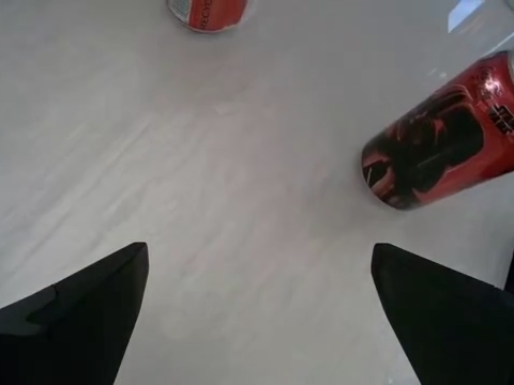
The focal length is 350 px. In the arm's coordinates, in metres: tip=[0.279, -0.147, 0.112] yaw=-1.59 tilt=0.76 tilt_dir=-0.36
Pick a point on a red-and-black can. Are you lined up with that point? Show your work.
Red-and-black can: pixel (459, 127)
Spot straight below the gripper: (185, 290)
Error right in the image ≈ 0.132 m
Error up in the image ≈ 0.084 m
Image right, in the arm's axes = (cos(yaw), sin(yaw)) = (cos(-1.59), sin(-1.59)) = (-0.019, -1.000)
Image up, in the arm's axes = (-sin(yaw), cos(yaw)) = (1.000, -0.019)
Move = error right · image right + error up · image up = 0.132 · (-0.019, -1.000) + 0.084 · (1.000, -0.019) = (0.081, -0.134) m
Goal = tip + move = (0.279, -0.147) + (0.081, -0.134) = (0.360, -0.281) m
Length of the move = √(0.081² + (-0.134)²) = 0.157 m
Lined up (within 0.02 m)? 0.157 ≥ 0.02, so no
